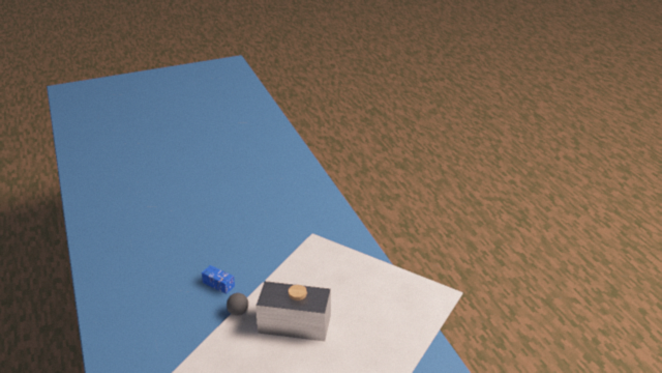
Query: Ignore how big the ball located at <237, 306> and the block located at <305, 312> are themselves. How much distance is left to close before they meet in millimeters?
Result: About 26 mm
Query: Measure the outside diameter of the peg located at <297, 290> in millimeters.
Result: About 29 mm
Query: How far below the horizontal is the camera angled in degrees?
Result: About 35°
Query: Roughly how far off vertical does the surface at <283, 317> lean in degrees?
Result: About 0°
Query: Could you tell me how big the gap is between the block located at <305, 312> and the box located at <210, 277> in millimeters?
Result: About 80 mm
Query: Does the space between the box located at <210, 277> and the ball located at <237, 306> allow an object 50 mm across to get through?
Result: Nope
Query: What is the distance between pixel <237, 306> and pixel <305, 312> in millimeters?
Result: About 127 mm
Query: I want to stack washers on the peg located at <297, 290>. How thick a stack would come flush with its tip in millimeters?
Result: About 7 mm
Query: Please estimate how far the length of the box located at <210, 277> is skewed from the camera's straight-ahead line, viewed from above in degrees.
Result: About 58°
